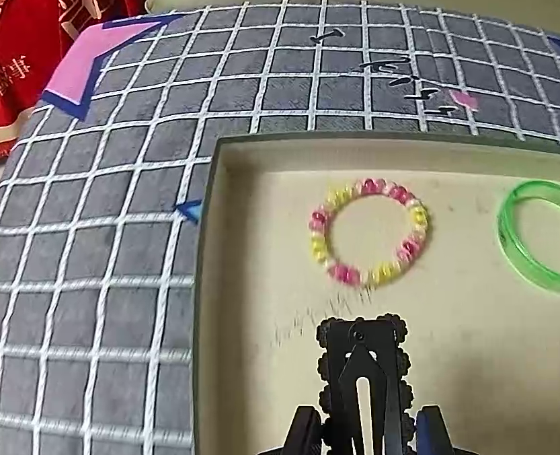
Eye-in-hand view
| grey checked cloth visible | Yes. |
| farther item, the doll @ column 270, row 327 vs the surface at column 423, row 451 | Not in the image. |
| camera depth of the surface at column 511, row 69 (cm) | 32.0 |
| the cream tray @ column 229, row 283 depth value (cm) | 22.3 |
